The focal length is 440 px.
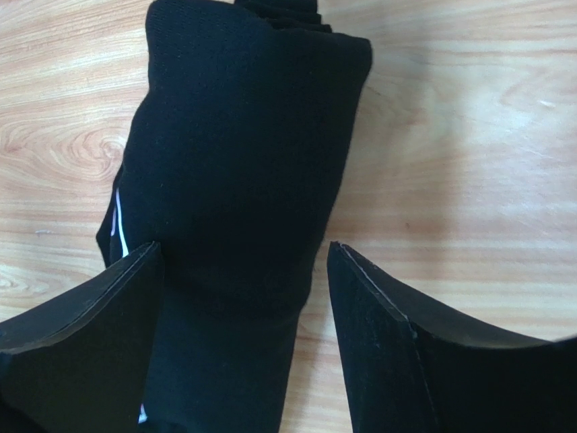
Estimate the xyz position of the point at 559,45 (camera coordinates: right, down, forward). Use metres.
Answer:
(0.097, -0.062, 0.164)

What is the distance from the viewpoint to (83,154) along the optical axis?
0.789 feet

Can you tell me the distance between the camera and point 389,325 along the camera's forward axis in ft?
0.28

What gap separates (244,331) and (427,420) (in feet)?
0.34

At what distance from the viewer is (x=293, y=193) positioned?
0.15 metres

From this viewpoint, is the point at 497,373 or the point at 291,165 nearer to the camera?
the point at 497,373

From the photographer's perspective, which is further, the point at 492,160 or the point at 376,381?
the point at 492,160

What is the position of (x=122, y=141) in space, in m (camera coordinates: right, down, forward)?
(-0.092, -0.042, 0.231)

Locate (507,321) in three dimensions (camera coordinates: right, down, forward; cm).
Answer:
(8.9, 4.3, 18.7)

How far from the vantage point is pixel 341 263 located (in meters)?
0.13

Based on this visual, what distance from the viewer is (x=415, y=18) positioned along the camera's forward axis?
17.6 centimetres

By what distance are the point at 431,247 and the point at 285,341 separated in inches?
2.89

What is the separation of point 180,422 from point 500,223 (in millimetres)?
156

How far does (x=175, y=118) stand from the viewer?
13.8 cm

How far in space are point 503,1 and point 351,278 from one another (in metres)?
0.12

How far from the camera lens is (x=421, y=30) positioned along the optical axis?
0.578ft

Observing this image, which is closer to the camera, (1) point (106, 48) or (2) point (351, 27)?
(2) point (351, 27)

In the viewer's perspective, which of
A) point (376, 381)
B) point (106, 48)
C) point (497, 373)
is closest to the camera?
point (497, 373)

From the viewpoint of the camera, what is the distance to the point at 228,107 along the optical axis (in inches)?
5.29

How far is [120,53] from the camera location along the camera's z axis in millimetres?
220

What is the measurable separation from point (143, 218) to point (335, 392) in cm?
13.3

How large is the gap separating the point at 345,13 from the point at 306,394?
0.18 metres

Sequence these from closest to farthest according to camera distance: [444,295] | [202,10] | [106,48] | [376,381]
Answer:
[376,381] < [202,10] < [444,295] < [106,48]
